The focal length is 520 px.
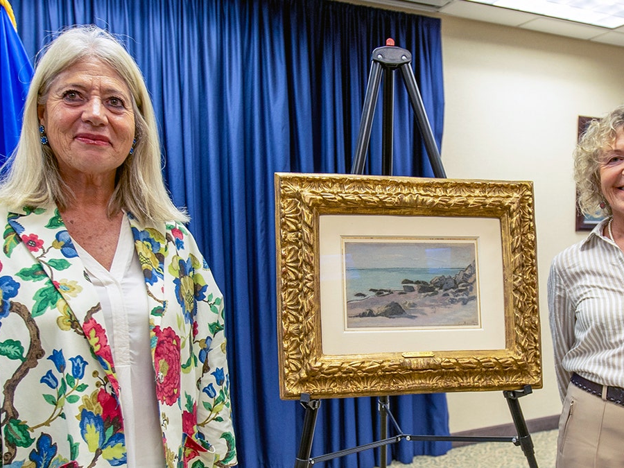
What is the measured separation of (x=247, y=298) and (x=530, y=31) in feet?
8.47

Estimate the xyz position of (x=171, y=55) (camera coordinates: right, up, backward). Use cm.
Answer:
(-70, 89, -262)

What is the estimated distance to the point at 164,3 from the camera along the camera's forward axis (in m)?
2.61

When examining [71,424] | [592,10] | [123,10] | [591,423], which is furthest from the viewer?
[592,10]

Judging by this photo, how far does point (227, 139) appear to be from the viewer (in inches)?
106

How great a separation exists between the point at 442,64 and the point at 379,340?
7.43ft

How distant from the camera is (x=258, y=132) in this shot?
2.74 m

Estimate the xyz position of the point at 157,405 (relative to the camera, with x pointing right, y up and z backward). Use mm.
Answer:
(-335, -373, -1144)

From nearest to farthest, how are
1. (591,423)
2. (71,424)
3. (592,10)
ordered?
(71,424), (591,423), (592,10)

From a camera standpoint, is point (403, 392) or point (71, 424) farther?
point (403, 392)

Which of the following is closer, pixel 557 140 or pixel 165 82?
pixel 165 82

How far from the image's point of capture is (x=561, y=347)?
161cm

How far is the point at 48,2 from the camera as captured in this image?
8.03 ft

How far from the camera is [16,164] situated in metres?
1.16

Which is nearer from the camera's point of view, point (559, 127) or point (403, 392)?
point (403, 392)

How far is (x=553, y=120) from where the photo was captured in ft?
11.5

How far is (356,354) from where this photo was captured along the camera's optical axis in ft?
4.64

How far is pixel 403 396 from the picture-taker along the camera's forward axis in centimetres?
286

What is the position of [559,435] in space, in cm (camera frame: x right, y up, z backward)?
(76, -62, -154)

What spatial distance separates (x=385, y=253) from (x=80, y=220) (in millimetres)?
796

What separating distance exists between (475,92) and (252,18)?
4.86ft

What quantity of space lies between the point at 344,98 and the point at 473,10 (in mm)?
987

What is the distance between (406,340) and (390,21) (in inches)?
85.1
